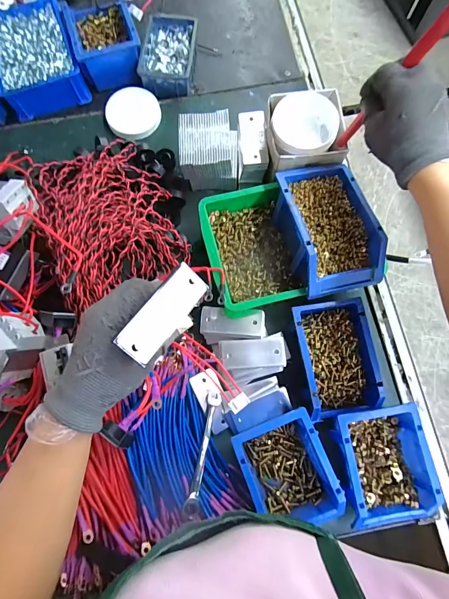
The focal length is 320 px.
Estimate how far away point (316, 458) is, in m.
0.39
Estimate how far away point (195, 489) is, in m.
0.43
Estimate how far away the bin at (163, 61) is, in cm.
61.3
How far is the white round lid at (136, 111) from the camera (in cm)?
58.9
